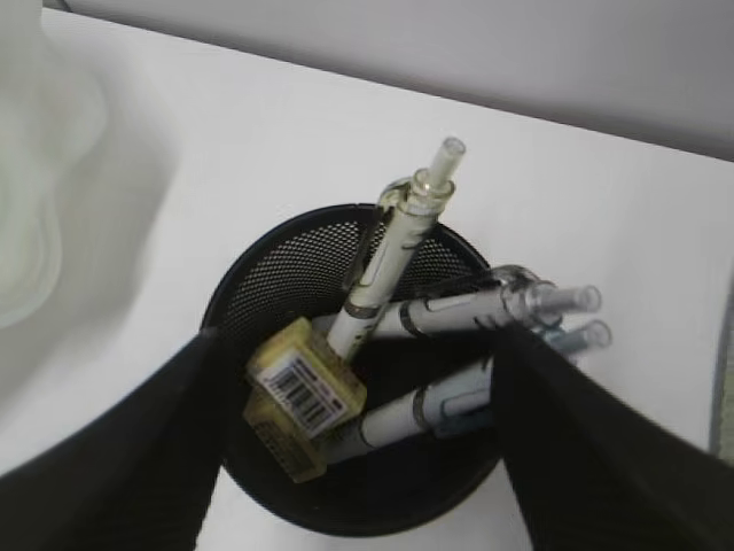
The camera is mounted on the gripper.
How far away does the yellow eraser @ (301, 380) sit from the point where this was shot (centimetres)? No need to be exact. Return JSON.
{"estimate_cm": 17}

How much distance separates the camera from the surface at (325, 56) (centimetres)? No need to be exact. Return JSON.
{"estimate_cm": 30}

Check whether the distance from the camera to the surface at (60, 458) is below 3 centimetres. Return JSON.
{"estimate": false}

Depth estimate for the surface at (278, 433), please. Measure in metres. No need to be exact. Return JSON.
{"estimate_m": 0.17}

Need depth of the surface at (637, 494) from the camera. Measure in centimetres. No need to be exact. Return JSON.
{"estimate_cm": 7}

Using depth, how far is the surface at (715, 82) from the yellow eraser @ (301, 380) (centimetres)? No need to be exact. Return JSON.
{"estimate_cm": 22}

